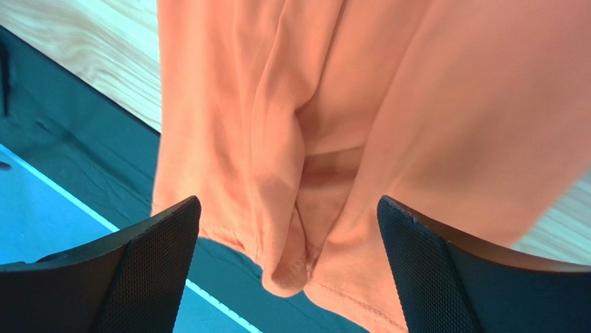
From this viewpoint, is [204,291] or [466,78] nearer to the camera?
[466,78]

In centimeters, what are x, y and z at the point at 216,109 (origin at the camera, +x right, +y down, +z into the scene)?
(-4.9, -3.6, 19.5)

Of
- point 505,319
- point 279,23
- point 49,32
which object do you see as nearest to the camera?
point 505,319

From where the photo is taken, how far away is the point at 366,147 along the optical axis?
17.1 centimetres

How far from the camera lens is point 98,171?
10.22 inches

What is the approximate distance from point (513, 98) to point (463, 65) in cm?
2.7

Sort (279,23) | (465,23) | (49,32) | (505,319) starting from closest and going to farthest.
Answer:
(505,319)
(465,23)
(279,23)
(49,32)

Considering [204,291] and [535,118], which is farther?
[204,291]

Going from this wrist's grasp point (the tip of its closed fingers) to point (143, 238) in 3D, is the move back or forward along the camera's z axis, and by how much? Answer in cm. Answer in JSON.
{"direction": "back", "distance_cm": 5.7}

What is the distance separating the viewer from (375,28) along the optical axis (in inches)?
5.73

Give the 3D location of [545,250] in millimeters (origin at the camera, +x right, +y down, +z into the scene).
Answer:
(135, 46, 158)

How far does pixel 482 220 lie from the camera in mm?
163

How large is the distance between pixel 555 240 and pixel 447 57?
4.37 inches

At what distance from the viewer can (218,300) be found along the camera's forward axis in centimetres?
27.0

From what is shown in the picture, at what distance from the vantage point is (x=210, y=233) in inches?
8.87

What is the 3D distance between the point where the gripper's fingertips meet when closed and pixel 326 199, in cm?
5.0

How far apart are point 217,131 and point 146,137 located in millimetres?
65

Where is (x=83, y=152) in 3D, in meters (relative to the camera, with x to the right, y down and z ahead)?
(-0.181, -0.010, 0.257)

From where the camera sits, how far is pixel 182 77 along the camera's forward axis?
0.196 m

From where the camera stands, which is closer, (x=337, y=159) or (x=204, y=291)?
(x=337, y=159)

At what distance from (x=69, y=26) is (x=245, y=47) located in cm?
14.3

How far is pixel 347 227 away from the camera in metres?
0.196

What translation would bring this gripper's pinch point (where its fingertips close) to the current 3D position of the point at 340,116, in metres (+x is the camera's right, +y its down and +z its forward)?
(0.028, -0.044, 0.020)

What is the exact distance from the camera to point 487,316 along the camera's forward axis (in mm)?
67

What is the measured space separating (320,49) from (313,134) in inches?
1.88

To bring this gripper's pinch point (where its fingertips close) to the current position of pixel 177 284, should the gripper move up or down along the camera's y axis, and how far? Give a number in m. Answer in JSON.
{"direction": "down", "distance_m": 0.031}

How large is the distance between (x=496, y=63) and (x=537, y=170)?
0.057 m
